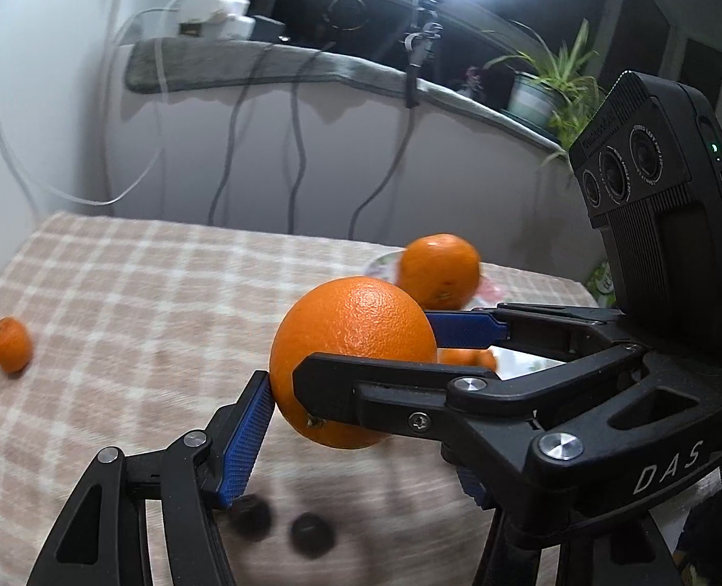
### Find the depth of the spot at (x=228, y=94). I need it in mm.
The spot at (x=228, y=94) sits about 349mm away.

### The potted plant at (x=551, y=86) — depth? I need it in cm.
The potted plant at (x=551, y=86) sits about 43.5cm away.

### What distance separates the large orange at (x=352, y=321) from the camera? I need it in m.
Its depth is about 0.101m.

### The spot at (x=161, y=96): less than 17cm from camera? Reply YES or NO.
NO

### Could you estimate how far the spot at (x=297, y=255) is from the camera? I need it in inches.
The spot at (x=297, y=255) sits about 12.0in away.

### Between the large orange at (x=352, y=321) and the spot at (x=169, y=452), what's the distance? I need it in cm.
It's about 6.8cm.

